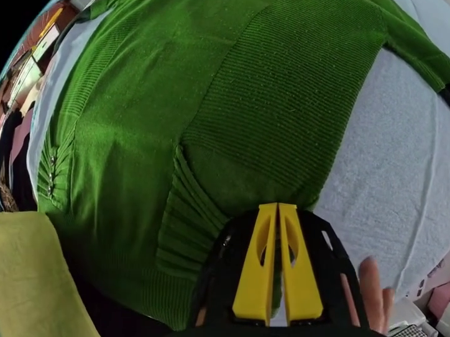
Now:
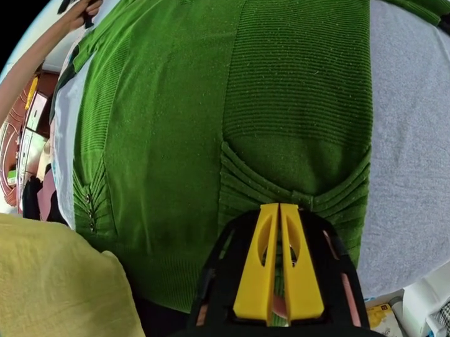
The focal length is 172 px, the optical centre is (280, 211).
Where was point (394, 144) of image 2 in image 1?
[345, 199]
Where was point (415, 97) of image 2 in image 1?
[384, 158]
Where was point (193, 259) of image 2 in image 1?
[130, 252]
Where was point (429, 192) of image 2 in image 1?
[368, 251]
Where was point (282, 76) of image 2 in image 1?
[258, 103]
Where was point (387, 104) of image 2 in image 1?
[351, 159]
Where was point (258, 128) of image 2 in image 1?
[217, 149]
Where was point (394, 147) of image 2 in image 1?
[344, 202]
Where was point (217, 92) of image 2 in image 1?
[193, 100]
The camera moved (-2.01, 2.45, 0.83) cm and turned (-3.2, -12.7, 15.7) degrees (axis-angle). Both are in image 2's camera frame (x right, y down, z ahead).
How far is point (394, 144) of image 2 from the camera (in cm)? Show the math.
Match in image 1: (345, 199)
Lens distortion: too large to triangulate
Estimated depth ~ 15.2 cm
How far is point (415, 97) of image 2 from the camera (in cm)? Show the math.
Match in image 1: (384, 158)
Lens distortion: too large to triangulate
Estimated depth ~ 13.6 cm
